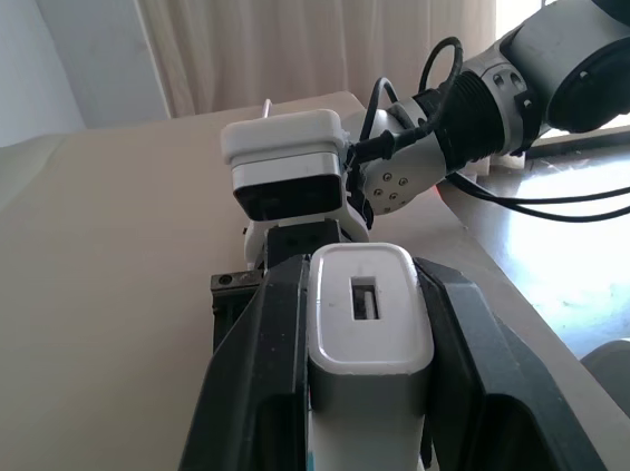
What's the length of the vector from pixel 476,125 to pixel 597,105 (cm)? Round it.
6 centimeters.

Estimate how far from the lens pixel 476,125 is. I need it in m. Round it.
0.26 meters.

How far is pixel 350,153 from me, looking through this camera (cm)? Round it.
19 centimeters.

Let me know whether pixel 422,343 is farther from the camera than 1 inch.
Yes.

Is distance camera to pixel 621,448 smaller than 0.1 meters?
No.

